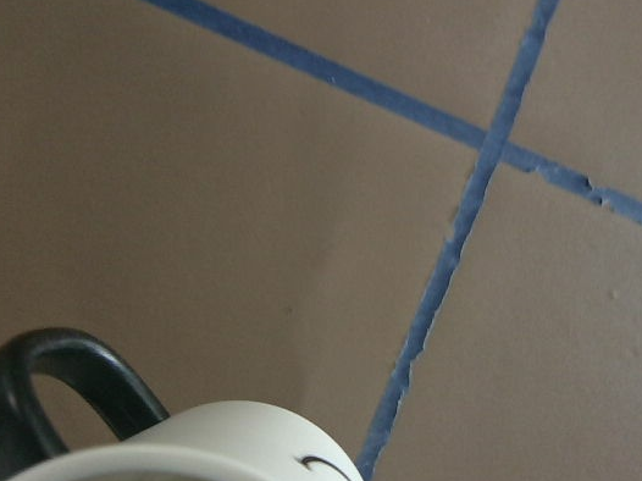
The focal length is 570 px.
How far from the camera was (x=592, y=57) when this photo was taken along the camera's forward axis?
10.07 inches

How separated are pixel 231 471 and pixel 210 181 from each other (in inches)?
5.72

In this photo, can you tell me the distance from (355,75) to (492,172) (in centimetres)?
7.4

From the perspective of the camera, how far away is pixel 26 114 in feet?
0.786

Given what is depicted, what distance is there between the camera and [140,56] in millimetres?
242

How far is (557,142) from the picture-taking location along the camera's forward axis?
0.836ft

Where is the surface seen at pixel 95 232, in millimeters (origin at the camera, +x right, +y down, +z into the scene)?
(-95, -3, 242)

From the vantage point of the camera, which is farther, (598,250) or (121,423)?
(598,250)

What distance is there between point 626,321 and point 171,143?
0.724 feet

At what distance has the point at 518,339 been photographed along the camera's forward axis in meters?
0.255

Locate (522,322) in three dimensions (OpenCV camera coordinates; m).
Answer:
(0.092, 0.038, 0.255)

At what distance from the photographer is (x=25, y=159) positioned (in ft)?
0.786

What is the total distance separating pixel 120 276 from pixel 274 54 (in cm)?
11.5

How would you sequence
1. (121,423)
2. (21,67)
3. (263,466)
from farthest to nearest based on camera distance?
1. (21,67)
2. (121,423)
3. (263,466)

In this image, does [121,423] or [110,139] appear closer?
[121,423]

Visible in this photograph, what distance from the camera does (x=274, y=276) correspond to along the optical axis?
24.6cm

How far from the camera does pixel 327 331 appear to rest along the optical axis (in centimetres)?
24.8

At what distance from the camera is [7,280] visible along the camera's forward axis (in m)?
0.240

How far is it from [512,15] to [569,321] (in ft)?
0.461

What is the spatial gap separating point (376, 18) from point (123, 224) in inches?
5.49

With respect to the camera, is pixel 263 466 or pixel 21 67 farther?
pixel 21 67

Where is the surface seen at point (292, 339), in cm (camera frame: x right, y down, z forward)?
(-1.3, 4.4, 24.7)

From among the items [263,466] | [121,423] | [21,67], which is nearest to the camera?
[263,466]
